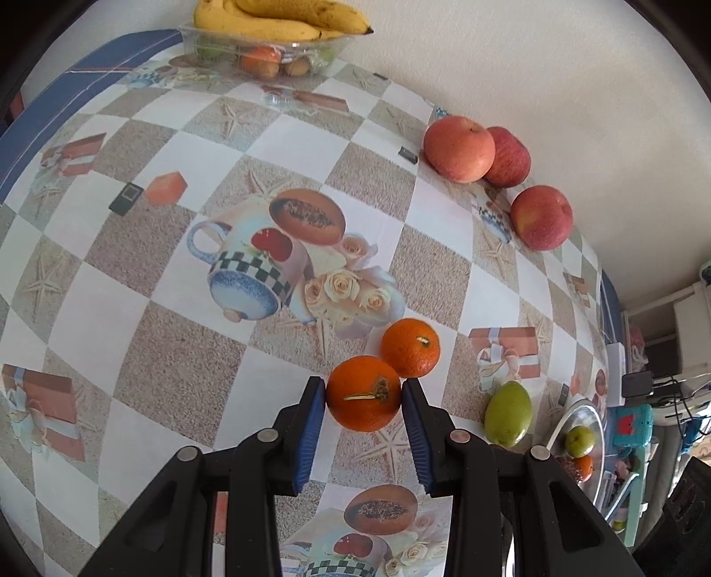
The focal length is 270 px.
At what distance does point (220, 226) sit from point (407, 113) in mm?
250

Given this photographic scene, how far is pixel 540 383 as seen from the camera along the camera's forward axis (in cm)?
21.7

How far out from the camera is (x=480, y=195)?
10.12 inches

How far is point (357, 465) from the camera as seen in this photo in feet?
0.462

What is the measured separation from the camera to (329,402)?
0.381 ft

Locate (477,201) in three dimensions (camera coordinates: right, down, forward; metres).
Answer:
(0.120, -0.114, 0.247)

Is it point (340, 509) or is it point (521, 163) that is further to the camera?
point (521, 163)

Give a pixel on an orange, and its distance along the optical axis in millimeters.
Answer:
[363,392], 109 millimeters

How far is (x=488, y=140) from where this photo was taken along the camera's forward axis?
196 millimetres

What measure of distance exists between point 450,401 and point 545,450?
11.4cm

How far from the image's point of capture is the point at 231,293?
0.139 m

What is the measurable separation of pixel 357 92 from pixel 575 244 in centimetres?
39.1

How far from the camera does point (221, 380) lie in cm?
12.6

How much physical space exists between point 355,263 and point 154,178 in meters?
0.155

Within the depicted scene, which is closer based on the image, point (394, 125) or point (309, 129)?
point (309, 129)

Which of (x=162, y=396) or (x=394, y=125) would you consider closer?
(x=162, y=396)

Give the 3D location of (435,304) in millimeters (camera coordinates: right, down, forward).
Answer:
(53, -5, 188)

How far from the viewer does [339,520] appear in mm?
127
